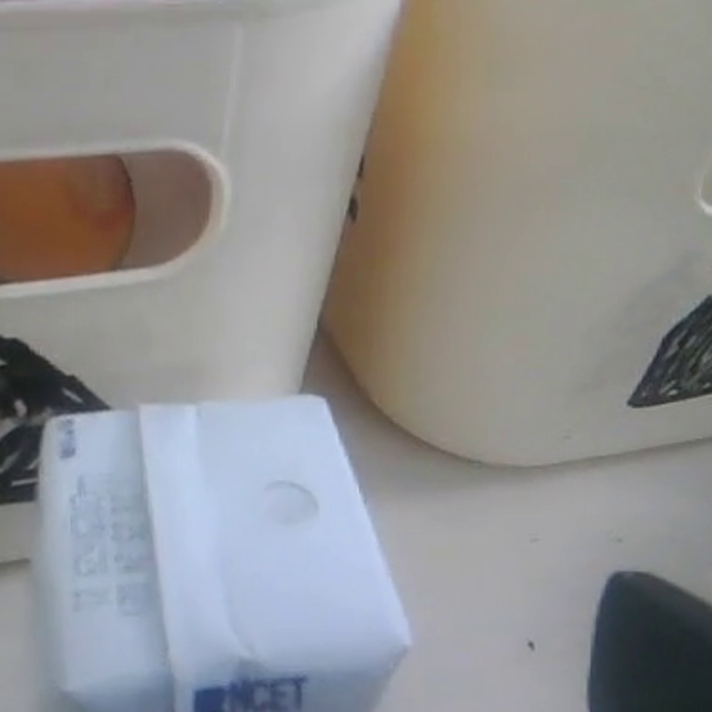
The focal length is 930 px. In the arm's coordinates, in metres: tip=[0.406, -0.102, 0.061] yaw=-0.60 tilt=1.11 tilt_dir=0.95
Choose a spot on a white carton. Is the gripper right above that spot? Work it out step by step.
White carton: pixel (226, 635)
Going straight down, the gripper lands at: (250, 662)
Gap right in the image ≈ -0.004 m
Gap up in the image ≈ -0.004 m
Image right, in the arm's axes = (cos(yaw), sin(yaw)) = (cos(-0.60), sin(-0.60)) = (0.825, -0.565)
Image up, in the arm's axes = (-sin(yaw), cos(yaw)) = (0.565, 0.825)
Move = gap right × image right + gap up × image up = -0.004 × (0.825, -0.565) + (-0.004) × (0.565, 0.825) = (-0.006, -0.001) m
Goal = tip + move = (0.406, -0.102) + (-0.006, -0.001) = (0.400, -0.103) m
Distance to move = √((-0.006)² + (-0.001)²) = 0.006 m
Lined up (within 0.02 m)? 0.006 < 0.02, so yes
